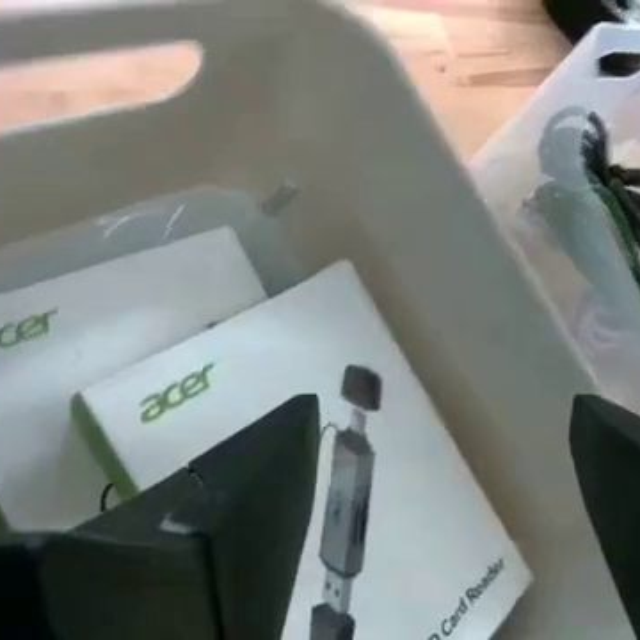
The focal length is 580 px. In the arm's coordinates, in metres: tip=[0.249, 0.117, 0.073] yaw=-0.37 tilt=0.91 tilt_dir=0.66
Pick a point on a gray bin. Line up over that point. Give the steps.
Gray bin: pixel (333, 107)
Spot straight below the gripper: (314, 469)
Error right in the image ≈ -0.016 m, after correcting for the viewing angle (in raw pixels, the point is right of the landing spot)
Error up in the image ≈ 0.096 m
Image right, in the arm's axes = (cos(yaw), sin(yaw)) = (cos(-0.37), sin(-0.37)) = (0.932, -0.362)
Image up, in the arm's axes = (-sin(yaw), cos(yaw)) = (0.362, 0.932)
Move = error right · image right + error up · image up = -0.016 · (0.932, -0.362) + 0.096 · (0.362, 0.932) = (0.020, 0.095) m
Goal = tip + move = (0.249, 0.117) + (0.020, 0.095) = (0.269, 0.212) m
Distance to move = √(0.020² + 0.095²) = 0.097 m
Lined up already (within 0.02 m)? 0.097 ≥ 0.02, so no
